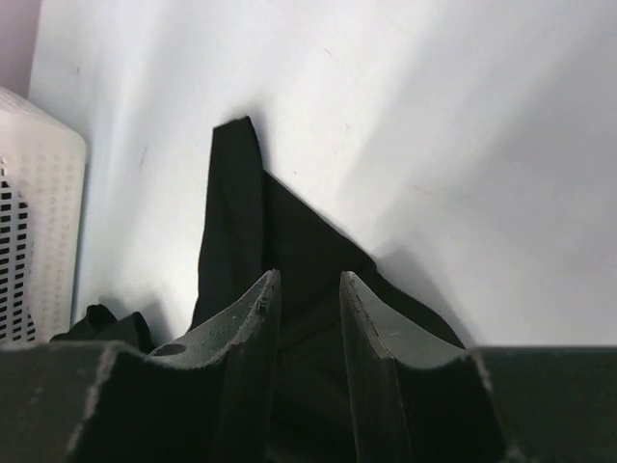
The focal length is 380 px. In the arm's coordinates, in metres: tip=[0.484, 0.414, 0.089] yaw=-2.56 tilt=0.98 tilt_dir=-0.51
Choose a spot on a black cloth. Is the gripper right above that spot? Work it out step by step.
Black cloth: at (260, 229)
Where the gripper would land: (383, 258)
Gap right in the picture ≈ -0.080 m
Gap up in the picture ≈ 0.015 m
Picture right, in the arm's axes = (cos(yaw), sin(yaw)) = (cos(-2.56), sin(-2.56)) = (-0.836, -0.549)
Picture up, in the arm's axes = (-sin(yaw), cos(yaw)) = (0.549, -0.836)
Move = gap right × picture right + gap up × picture up = -0.080 × (-0.836, -0.549) + 0.015 × (0.549, -0.836) = (0.075, 0.031) m
Goal = tip + move = (0.484, 0.414) + (0.075, 0.031) = (0.559, 0.445) m
Distance to move = √(0.075² + 0.031²) = 0.081 m
Lined up (within 0.02 m)? 0.081 ≥ 0.02, so no
